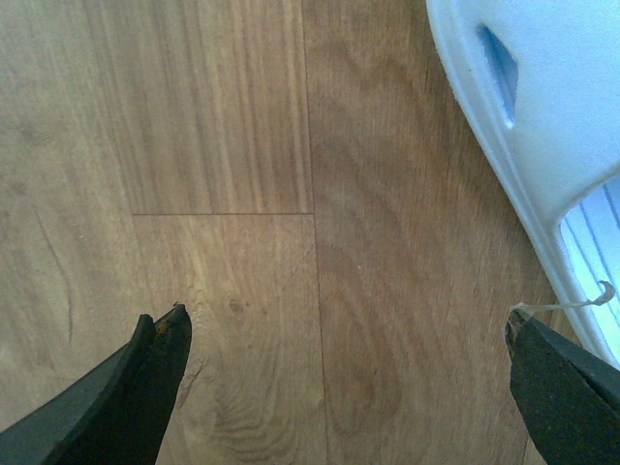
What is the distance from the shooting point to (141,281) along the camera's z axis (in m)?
0.225

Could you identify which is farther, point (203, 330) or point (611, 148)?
point (203, 330)

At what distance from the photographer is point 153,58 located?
0.176m

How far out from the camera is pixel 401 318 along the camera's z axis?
19.1cm

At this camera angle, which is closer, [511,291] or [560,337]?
[560,337]

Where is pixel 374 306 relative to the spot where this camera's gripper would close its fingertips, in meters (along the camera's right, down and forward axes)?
(0.023, 0.013, 0.091)

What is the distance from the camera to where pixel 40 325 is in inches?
10.40

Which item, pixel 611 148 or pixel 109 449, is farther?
pixel 611 148

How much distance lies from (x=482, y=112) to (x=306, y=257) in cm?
10.0

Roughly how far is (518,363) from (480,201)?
8.5 cm

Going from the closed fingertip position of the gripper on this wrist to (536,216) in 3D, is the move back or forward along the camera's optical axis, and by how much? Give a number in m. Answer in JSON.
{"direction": "forward", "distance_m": 0.030}

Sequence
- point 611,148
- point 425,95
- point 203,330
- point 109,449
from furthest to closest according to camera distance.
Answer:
1. point 203,330
2. point 425,95
3. point 611,148
4. point 109,449

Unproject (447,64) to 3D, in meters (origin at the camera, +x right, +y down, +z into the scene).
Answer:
(0.049, -0.062, 0.136)

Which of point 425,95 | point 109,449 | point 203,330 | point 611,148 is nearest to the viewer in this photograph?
point 109,449

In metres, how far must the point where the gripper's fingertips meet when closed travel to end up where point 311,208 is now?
0.088

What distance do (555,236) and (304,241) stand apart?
0.343 ft

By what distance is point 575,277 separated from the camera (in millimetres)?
138

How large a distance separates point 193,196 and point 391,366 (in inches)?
5.34

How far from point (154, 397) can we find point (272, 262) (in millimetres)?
120

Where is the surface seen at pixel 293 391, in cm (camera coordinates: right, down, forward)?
(-1.0, 9.1, 22.7)

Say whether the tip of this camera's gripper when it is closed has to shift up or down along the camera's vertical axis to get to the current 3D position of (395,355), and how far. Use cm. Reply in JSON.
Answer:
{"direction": "down", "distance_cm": 3.9}

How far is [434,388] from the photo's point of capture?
20.2cm

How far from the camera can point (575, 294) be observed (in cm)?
14.4

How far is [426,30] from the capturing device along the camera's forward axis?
0.143m

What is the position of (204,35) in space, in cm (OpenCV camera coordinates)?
(-4.5, -8.8, 16.6)

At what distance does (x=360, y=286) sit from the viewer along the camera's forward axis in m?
0.190

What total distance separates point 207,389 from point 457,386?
0.150 m
